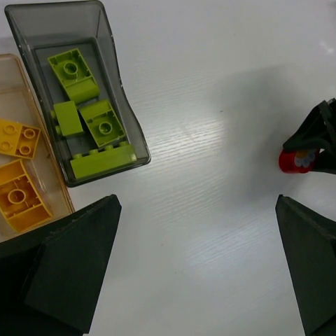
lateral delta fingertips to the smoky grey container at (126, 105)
78mm to the left
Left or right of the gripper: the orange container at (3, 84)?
Left
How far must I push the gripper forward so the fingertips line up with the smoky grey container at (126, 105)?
About 152mm
